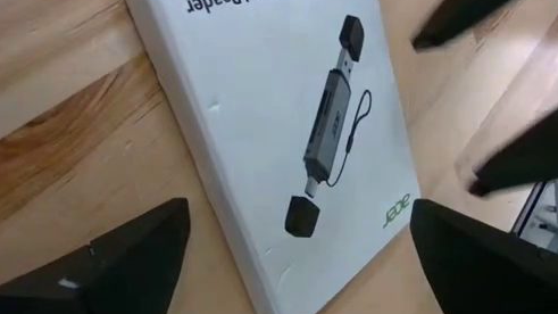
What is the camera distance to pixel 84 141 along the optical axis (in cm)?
9.4

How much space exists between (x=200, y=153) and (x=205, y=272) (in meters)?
0.04

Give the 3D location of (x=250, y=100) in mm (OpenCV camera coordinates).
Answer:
(-8, -16, 105)

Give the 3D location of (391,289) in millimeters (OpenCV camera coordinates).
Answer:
(56, 66, 185)

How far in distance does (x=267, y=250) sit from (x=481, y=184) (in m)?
0.09

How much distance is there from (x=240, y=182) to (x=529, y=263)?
70 millimetres

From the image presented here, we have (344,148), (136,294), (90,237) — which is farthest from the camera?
(344,148)

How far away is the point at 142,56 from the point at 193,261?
0.06 m

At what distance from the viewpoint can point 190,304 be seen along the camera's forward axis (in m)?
0.12

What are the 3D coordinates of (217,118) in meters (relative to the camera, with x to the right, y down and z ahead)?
(-0.017, -0.010, 0.100)

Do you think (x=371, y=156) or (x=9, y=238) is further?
(x=371, y=156)

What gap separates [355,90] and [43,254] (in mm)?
106

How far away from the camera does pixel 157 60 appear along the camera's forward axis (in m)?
0.10

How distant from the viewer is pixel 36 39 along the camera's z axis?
0.281 feet

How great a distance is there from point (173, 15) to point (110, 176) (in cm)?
4.5

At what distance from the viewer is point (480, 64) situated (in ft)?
0.73

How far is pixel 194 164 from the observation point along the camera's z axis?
0.370 feet

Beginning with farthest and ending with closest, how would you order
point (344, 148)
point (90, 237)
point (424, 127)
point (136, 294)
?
point (424, 127)
point (344, 148)
point (90, 237)
point (136, 294)

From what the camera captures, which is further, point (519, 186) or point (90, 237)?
point (519, 186)

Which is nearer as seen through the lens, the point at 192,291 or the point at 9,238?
the point at 9,238

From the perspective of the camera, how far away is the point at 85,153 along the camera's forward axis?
0.308ft

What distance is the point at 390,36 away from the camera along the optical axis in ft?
0.55

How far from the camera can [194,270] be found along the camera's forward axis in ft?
0.38
